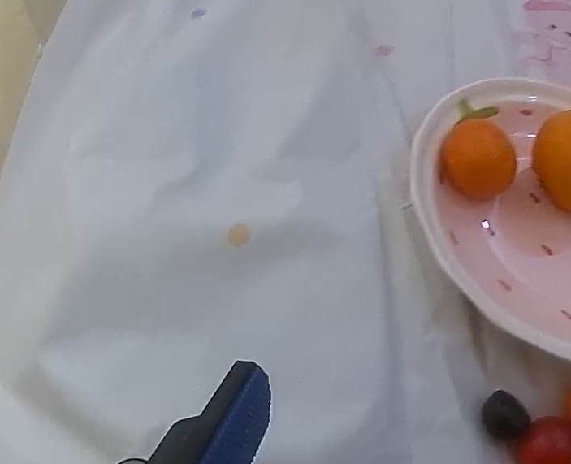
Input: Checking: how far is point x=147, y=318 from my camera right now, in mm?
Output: 225 mm
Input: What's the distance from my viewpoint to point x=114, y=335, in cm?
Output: 22.2 cm
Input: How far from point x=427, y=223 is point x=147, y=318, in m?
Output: 0.140 m
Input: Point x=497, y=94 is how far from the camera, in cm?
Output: 29.0 cm
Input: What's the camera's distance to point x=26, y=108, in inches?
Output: 11.5 in
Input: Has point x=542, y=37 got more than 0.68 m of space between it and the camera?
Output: no
